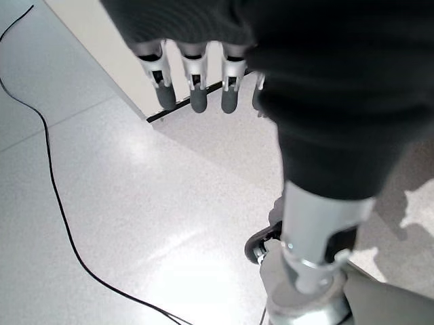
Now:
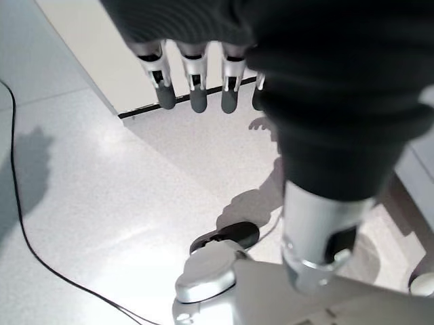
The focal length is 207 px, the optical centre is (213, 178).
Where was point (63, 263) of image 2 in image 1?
[118, 277]
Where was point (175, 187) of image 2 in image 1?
[217, 186]
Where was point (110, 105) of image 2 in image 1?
[138, 109]
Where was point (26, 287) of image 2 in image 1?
[86, 305]
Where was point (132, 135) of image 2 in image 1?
[164, 138]
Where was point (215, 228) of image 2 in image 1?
[268, 224]
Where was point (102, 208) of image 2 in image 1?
[147, 217]
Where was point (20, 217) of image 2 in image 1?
[69, 236]
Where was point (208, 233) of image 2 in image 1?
[262, 230]
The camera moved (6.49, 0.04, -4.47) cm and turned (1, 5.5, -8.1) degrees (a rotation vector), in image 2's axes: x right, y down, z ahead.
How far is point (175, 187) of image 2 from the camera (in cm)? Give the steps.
In image 1: (217, 186)
Lens distortion: small
With the camera's turn undone = (217, 186) rotated by (-1, -5.5, 8.1) degrees = (196, 189)
Parallax in x = 196 - 175 = 21 px
Pixels from centre = 196 - 213 = -17 px
Depth = (focal length * move right - pixels from centre * move ahead) / parallax = (207 * 6.49 - (-17) * (-4.47)) / 21 = (1343.43 - 75.99) / 21 = 1267.44 / 21 = 60.4 cm
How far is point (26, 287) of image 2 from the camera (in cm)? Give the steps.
In image 1: (86, 305)
Lens distortion: small
With the camera's turn undone = (86, 305) rotated by (-1, -5.5, 8.1) degrees = (36, 297)
Parallax in x = 36 - 26 = 10 px
Pixels from centre = 36 - 213 = -177 px
Depth = (focal length * move right - pixels from centre * move ahead) / parallax = (207 * 6.49 - (-177) * (-4.47)) / 10 = (1343.43 - 791.19) / 10 = 552.24 / 10 = 55.2 cm
